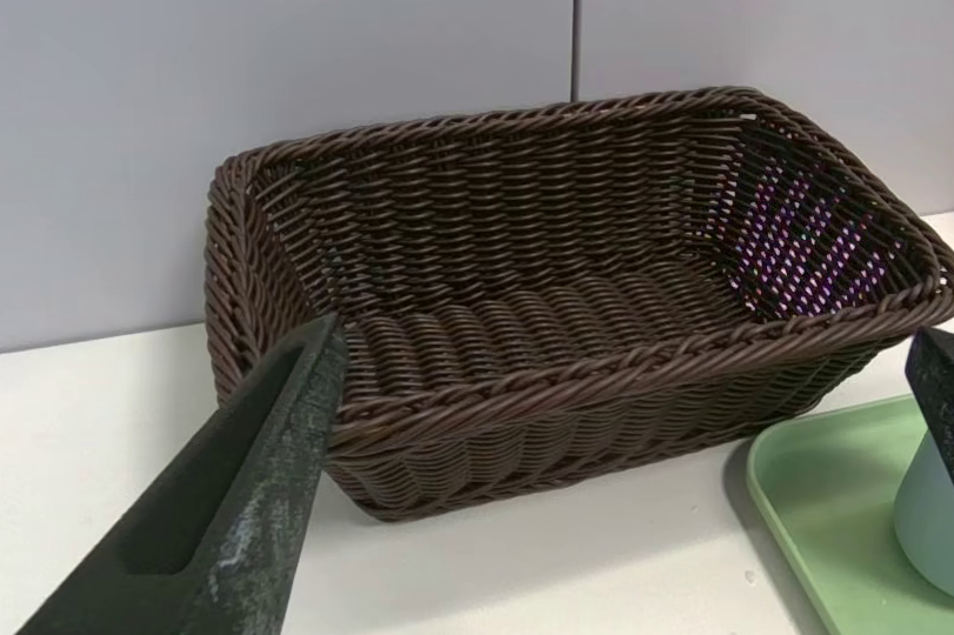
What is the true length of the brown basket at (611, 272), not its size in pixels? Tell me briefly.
It's 0.293 m long.
